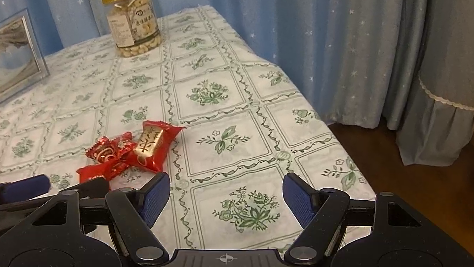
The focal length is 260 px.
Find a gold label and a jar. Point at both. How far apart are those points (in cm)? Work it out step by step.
Gold label: at (149, 140), depth ≈ 25.1 cm
Jar: at (128, 3), depth ≈ 43.7 cm
Offset across the image ≈ 25.7 cm
Depth offset = 43.7 - 25.1 = 18.6 cm
Distance = sqrt(offset across the image^2 + depth offset^2) = sqrt(25.7^2 + 18.6^2) = 31.7 cm
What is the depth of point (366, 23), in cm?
94.4
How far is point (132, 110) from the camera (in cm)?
34.3
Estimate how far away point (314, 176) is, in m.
0.22
